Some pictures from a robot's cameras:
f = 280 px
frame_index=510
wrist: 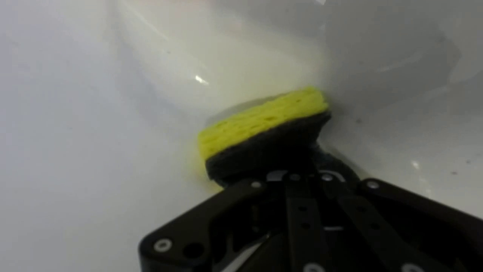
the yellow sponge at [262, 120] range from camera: 14.5cm
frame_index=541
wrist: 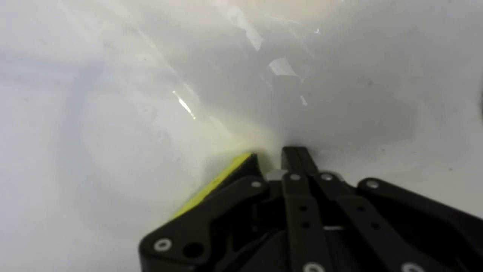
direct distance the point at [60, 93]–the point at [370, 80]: 18.0cm
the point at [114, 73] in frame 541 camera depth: 16.9cm
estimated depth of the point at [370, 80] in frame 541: 14.5cm
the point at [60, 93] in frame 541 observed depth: 17.0cm
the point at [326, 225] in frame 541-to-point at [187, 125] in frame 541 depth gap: 6.9cm
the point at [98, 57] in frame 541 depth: 16.7cm
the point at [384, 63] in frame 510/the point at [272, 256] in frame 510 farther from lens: the point at [384, 63] in frame 510
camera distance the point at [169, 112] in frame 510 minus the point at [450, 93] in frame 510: 3.7cm
